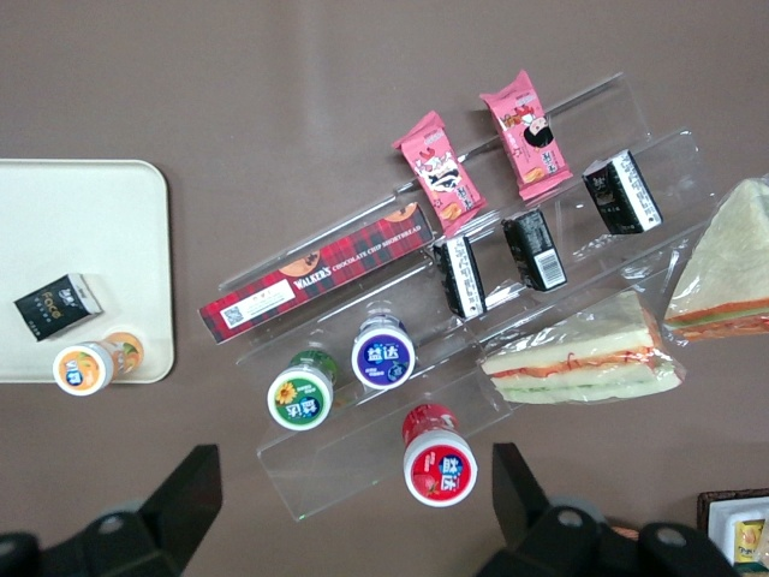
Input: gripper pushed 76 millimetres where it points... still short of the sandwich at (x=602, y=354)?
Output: yes
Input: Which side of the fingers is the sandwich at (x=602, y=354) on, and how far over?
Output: right 0.16 metres
